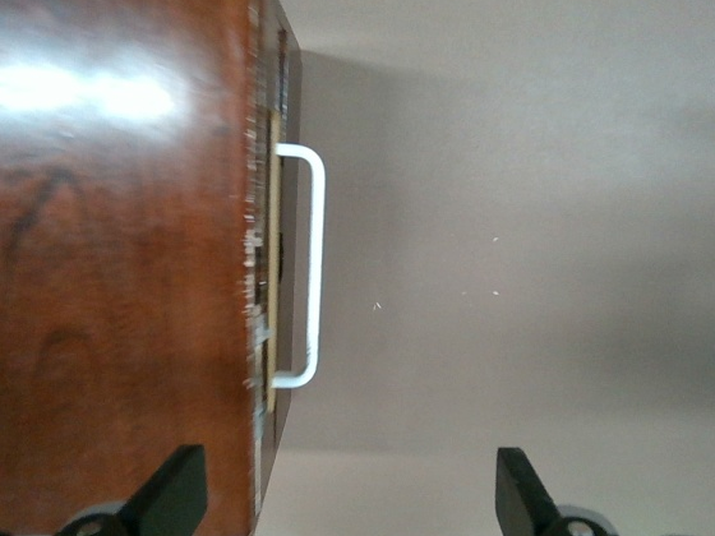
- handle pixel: (316, 271)
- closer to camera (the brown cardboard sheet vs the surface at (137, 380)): Not in this picture.
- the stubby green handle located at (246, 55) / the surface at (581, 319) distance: Not visible.
